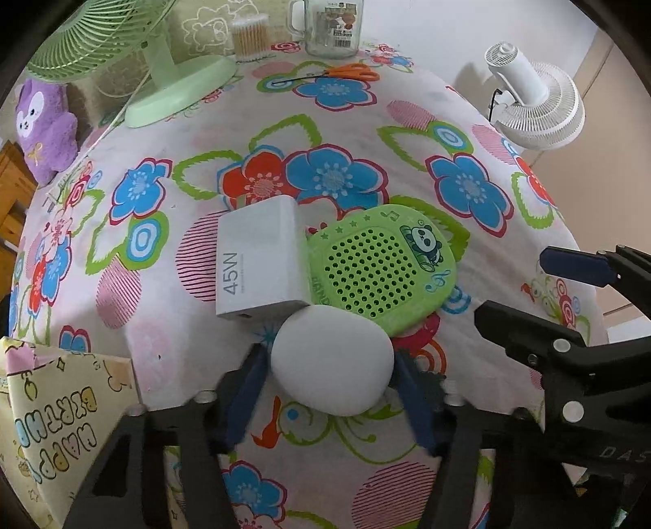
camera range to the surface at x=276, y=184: 0.163 m
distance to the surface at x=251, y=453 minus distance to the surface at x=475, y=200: -0.055 m
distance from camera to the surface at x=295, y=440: 0.114 m
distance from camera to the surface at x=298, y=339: 0.105 m
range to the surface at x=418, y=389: 0.081 m
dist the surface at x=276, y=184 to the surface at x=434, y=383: 0.154 m
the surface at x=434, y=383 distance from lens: 0.083 m
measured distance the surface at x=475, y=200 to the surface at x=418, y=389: 0.158 m
